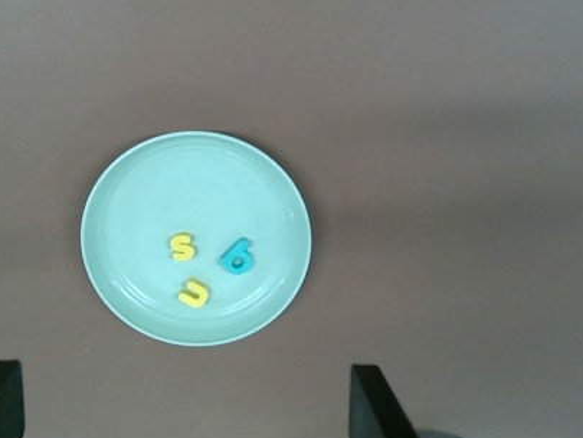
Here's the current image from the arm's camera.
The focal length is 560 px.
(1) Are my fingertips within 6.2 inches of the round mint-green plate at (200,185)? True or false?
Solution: False.
